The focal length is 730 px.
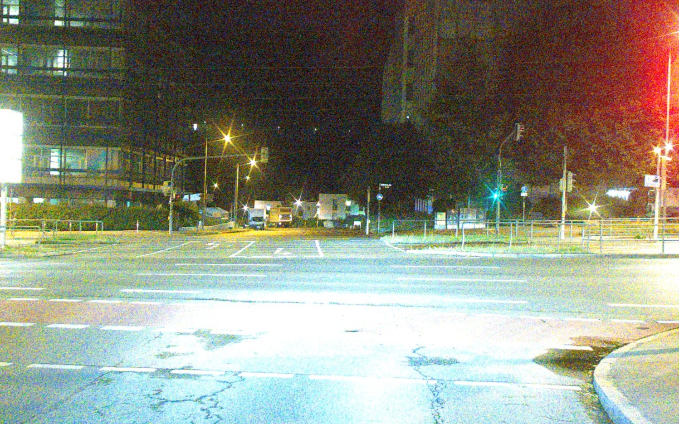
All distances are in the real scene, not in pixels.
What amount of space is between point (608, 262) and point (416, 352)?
14.5 meters

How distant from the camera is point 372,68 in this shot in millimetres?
27351

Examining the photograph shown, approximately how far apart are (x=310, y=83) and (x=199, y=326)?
2240 cm

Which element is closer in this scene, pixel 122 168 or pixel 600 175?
pixel 600 175

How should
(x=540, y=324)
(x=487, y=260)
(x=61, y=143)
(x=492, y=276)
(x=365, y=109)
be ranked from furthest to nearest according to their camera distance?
(x=61, y=143) → (x=365, y=109) → (x=487, y=260) → (x=492, y=276) → (x=540, y=324)

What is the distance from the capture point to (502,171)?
51278mm

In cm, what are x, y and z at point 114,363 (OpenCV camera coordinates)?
(-222, 142, 734)

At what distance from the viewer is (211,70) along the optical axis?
2834 cm

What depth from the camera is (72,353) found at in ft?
25.7

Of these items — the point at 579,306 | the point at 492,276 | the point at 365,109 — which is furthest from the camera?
the point at 365,109

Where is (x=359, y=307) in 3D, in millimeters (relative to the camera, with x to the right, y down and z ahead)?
(332, 1496, 12061)

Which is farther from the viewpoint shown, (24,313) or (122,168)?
(122,168)

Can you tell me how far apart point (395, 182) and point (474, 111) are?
28.2ft

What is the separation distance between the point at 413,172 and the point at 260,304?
46611 millimetres

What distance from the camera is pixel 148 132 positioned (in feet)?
211

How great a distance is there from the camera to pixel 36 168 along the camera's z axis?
59572mm

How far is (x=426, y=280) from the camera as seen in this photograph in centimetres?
1656

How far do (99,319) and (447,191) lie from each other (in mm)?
43112

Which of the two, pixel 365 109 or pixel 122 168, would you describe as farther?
pixel 122 168

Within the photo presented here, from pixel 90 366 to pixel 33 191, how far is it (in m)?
57.0

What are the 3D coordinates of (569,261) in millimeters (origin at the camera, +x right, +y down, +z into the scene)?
(6748, 1382, 21324)

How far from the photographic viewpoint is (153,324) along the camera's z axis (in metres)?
9.83

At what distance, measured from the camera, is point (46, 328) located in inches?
368
